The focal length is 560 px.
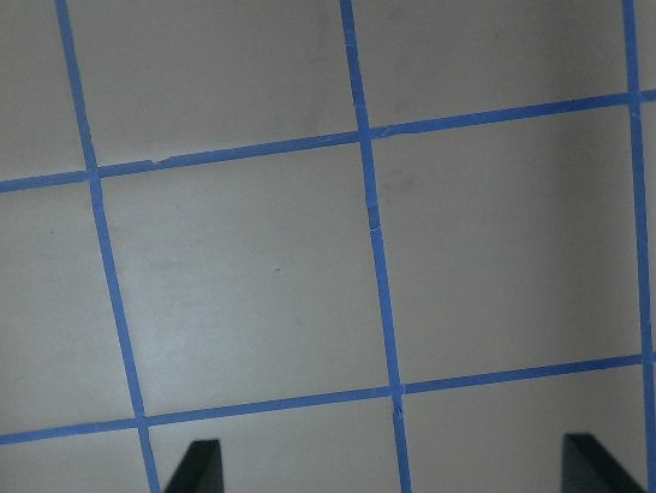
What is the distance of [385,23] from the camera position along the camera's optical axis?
475 mm

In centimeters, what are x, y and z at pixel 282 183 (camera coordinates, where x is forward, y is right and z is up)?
(50.0, -4.0, 5.6)

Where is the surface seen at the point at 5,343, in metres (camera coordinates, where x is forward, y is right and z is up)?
(0.535, -0.303, -0.091)

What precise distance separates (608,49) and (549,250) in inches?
7.05

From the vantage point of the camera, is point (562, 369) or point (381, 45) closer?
point (381, 45)

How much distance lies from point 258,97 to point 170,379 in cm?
27.3

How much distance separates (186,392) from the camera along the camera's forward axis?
0.534m

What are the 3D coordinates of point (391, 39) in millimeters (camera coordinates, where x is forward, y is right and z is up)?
(477, 54, 177)

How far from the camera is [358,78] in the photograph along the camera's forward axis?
0.483 m

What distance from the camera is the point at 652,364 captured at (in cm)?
51.0

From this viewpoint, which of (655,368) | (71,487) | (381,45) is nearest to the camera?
(381,45)

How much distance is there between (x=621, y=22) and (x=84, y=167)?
0.483 metres

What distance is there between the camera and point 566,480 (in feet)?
0.459

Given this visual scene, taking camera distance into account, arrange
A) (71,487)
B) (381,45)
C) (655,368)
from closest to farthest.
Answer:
1. (381,45)
2. (655,368)
3. (71,487)

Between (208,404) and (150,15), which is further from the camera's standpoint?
(208,404)

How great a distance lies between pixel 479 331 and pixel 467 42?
25.6cm

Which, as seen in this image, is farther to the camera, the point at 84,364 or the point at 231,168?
the point at 84,364

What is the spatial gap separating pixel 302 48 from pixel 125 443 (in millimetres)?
403

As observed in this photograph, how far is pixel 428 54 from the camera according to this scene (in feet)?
1.566

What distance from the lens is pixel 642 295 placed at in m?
0.500

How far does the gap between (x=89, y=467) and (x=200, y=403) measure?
5.09 inches

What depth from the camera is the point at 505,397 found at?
521mm

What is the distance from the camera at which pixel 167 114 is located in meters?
0.496
